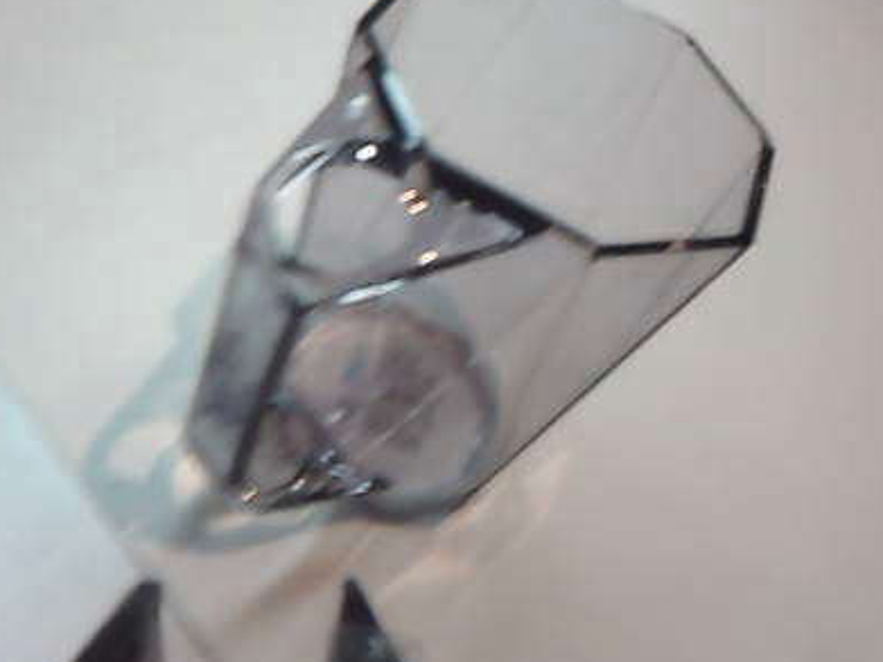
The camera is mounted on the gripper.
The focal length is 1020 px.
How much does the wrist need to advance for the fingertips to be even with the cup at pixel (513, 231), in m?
0.07 m
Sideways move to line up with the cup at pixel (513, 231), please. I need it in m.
right 0.03 m
